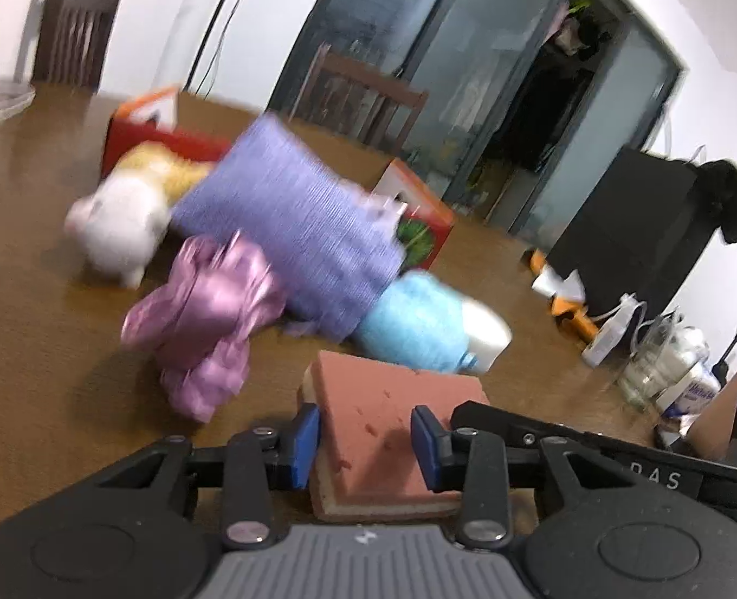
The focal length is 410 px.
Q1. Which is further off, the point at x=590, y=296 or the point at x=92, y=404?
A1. In this photo, of the point at x=590, y=296 and the point at x=92, y=404, the more distant one is the point at x=590, y=296.

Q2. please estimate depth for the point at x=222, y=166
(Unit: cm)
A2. The point at x=222, y=166 lies at roughly 22.4 cm from the camera.

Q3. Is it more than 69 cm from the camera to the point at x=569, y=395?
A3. no

